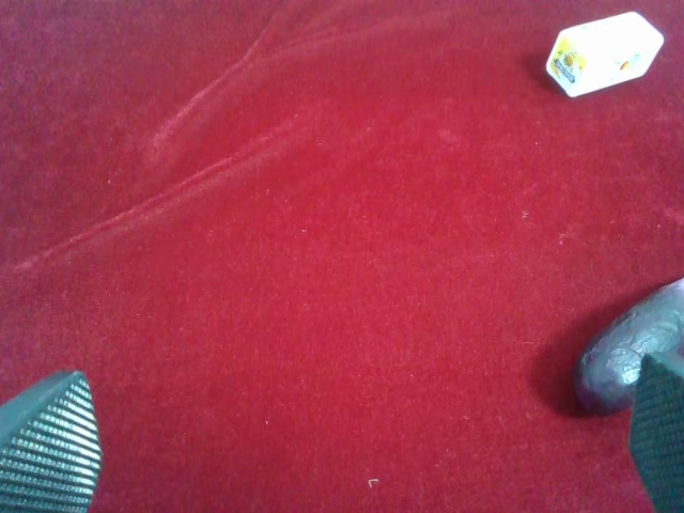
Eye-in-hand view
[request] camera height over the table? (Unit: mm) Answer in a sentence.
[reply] The camera is at 360 mm.
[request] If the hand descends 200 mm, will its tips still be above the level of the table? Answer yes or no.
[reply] Yes
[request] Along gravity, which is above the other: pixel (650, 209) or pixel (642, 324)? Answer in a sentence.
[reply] It's pixel (642, 324).
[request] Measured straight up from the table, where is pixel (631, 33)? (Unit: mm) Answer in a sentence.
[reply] Its height is 48 mm.
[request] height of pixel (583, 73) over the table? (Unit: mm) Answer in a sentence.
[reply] It's 28 mm up.
